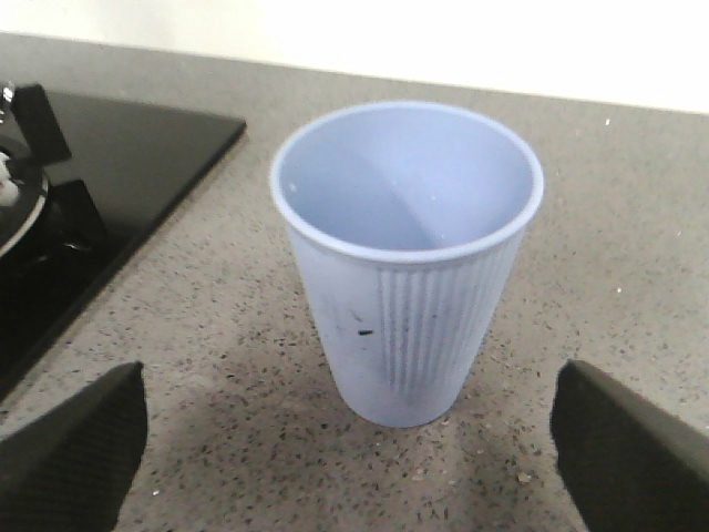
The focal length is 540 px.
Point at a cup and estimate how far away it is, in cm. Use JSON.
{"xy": [407, 200], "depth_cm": 20.7}
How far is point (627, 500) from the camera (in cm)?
8.1
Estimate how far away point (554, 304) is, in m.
0.27
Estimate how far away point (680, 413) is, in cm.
22.4
